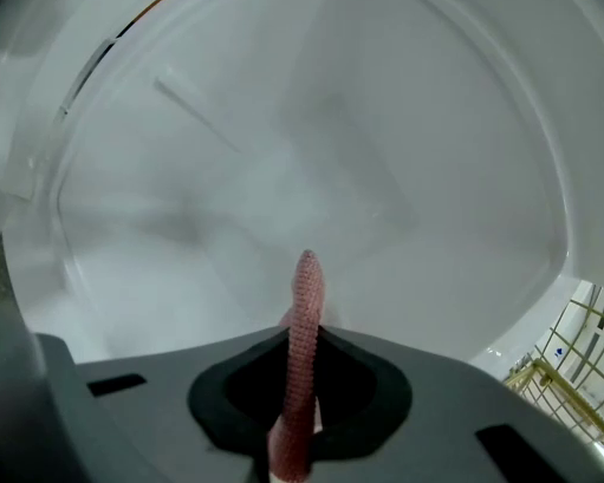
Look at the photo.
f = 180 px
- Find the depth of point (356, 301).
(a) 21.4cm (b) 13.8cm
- a
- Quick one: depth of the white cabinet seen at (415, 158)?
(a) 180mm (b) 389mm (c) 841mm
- a
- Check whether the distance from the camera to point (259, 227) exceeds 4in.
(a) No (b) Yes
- b
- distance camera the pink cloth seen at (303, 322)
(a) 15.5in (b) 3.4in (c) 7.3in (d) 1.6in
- b
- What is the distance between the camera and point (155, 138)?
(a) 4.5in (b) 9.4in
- a
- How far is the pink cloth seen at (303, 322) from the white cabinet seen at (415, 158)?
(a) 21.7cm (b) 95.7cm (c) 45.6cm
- a
